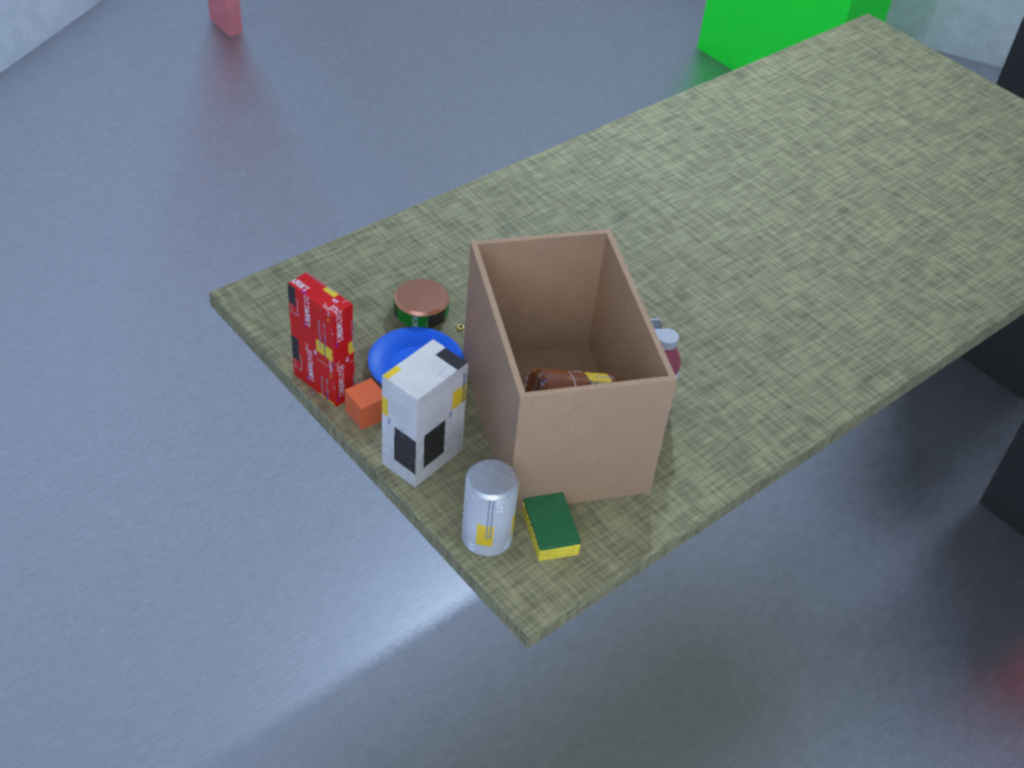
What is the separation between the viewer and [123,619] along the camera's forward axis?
2.559 meters

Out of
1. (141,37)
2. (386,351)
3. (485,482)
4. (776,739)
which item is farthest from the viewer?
(141,37)

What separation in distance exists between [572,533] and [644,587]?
1173mm

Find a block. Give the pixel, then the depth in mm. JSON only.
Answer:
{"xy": [364, 403], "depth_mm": 1700}

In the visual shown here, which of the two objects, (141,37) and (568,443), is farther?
(141,37)

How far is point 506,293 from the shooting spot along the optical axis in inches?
69.28

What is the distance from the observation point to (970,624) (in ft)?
8.883

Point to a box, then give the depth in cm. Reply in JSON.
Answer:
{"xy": [423, 412], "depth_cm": 156.6}

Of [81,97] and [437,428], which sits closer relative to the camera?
[437,428]

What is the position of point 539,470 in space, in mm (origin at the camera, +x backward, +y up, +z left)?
(-1593, -112, -36)

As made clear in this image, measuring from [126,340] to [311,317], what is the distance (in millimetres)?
1626

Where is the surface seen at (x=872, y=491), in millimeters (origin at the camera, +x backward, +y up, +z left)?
(-2958, -258, -865)

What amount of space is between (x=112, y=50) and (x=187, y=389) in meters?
1.611

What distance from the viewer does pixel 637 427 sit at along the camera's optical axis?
5.168 feet

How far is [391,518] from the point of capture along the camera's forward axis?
2.795 metres

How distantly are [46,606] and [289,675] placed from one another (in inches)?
21.23

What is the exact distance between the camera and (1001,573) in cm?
281.3

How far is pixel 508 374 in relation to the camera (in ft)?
5.042

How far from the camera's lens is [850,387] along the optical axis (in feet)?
6.089
